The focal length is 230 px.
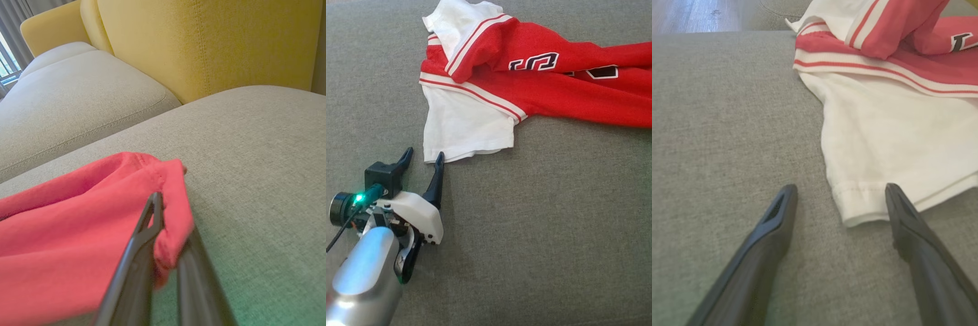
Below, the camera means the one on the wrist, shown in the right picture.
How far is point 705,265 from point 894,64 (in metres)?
0.164

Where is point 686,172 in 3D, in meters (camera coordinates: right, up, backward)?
(-0.059, -0.005, -0.109)

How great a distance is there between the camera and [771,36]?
0.691ft

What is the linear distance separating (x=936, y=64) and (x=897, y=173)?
0.348 feet

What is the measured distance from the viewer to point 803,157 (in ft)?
0.392

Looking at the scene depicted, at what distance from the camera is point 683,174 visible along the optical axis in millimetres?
108

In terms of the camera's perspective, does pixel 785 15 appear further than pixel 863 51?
Yes

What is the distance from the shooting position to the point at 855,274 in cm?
8.4

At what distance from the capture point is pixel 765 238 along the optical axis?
0.254 feet

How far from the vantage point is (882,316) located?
7.6cm

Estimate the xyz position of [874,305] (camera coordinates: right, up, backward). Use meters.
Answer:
(0.022, -0.052, -0.078)

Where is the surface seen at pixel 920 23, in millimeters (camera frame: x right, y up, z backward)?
(75, 100, -155)

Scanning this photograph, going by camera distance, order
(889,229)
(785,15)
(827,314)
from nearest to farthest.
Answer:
(827,314) → (889,229) → (785,15)

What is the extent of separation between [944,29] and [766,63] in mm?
144

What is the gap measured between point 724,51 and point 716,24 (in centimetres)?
116.0

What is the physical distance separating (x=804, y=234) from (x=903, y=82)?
0.421ft

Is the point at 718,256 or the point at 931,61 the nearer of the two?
the point at 718,256

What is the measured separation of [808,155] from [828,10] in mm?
156

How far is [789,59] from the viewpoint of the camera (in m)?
0.183

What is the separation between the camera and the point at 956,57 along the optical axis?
16.7 cm

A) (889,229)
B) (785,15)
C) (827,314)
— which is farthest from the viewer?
(785,15)

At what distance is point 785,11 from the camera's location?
393 millimetres

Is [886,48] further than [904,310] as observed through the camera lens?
Yes
